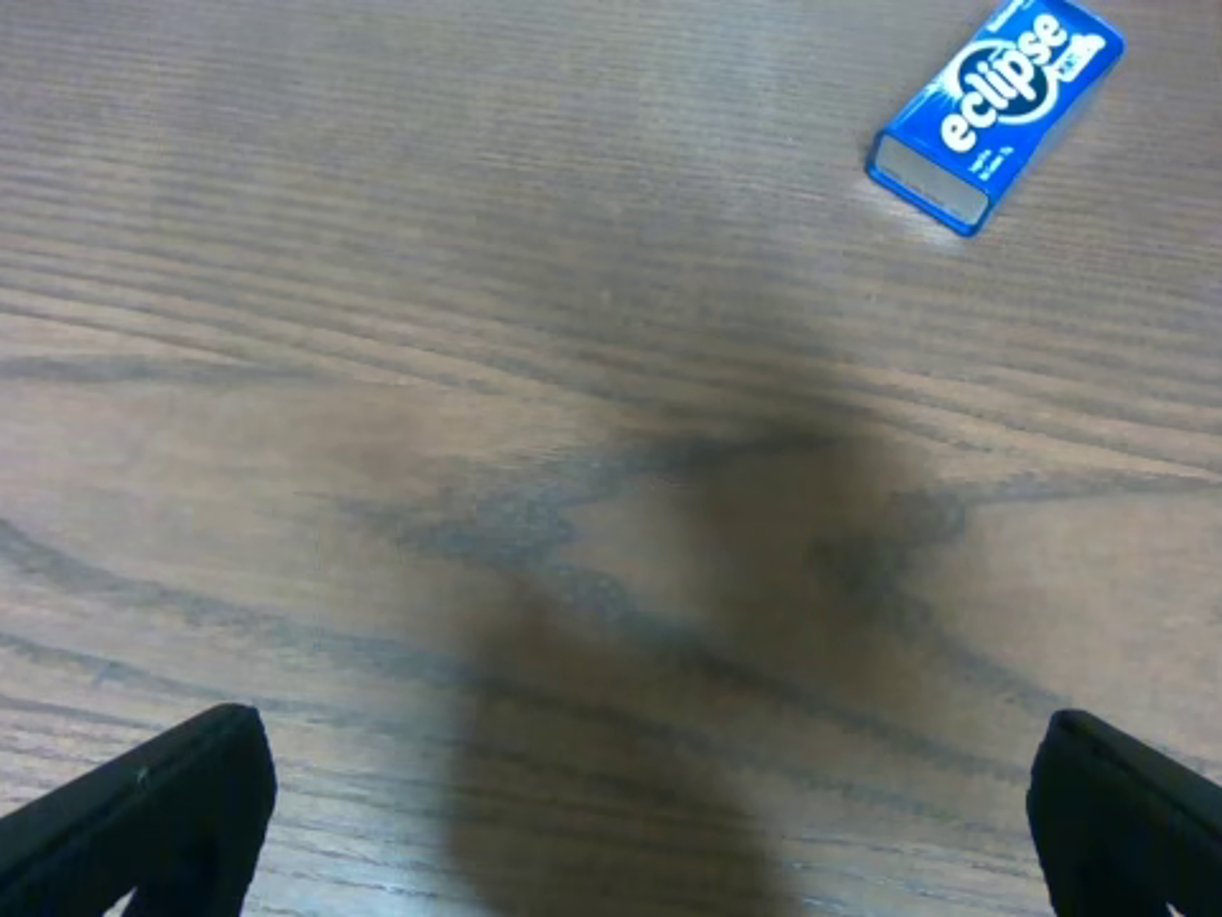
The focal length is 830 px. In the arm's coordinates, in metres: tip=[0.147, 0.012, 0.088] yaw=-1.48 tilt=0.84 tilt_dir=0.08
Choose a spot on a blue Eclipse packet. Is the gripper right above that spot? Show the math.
Blue Eclipse packet: pixel (996, 82)
Spot straight below the gripper: (637, 772)
Gap right in the picture ≈ 0.101 m
Gap up in the picture ≈ 0.184 m
Picture right, in the arm's axes = (cos(yaw), sin(yaw)) = (cos(-1.48), sin(-1.48)) = (0.091, -0.996)
Picture up, in the arm's axes = (-sin(yaw), cos(yaw)) = (0.996, 0.091)
Move = gap right · picture right + gap up · picture up = 0.101 · (0.091, -0.996) + 0.184 · (0.996, 0.091) = (0.192, -0.084) m
New position = tip + move = (0.147, 0.012) + (0.192, -0.084) = (0.339, -0.072) m
Length of the move = √(0.192² + (-0.084)²) = 0.210 m
Lined up (within 0.02 m)? 0.210 ≥ 0.02, so no
